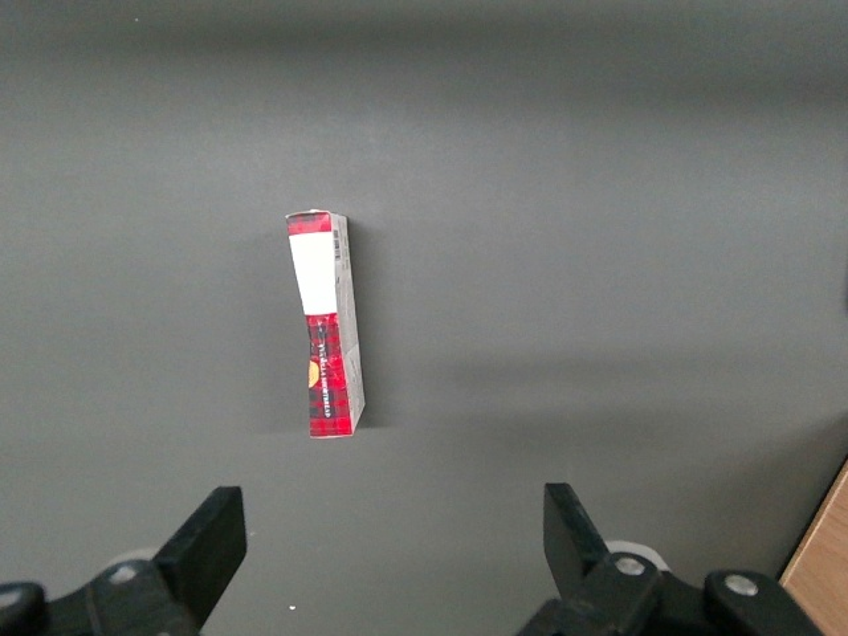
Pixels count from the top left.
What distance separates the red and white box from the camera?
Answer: about 437 millimetres
